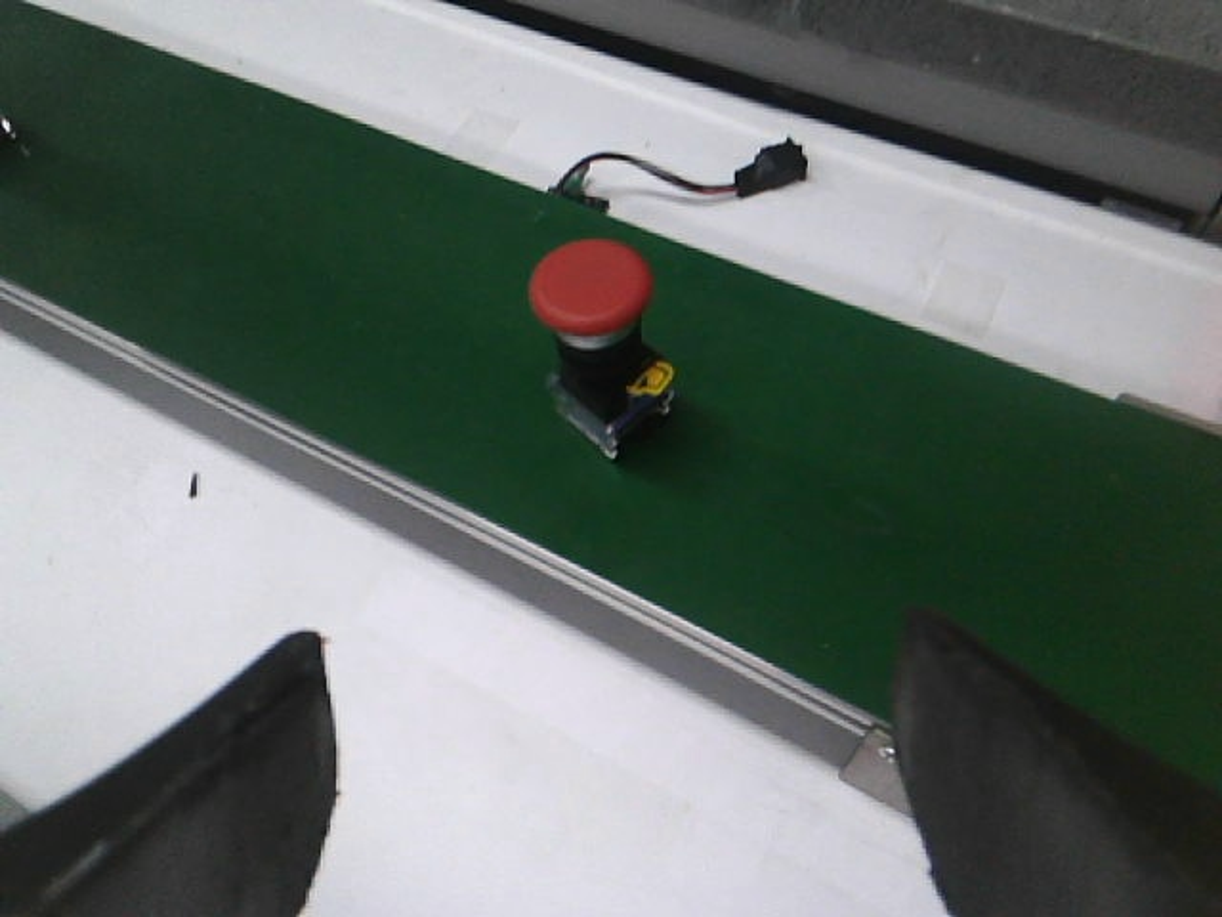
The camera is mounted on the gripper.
| the red button @ (592, 287) breadth (m) | 0.038 |
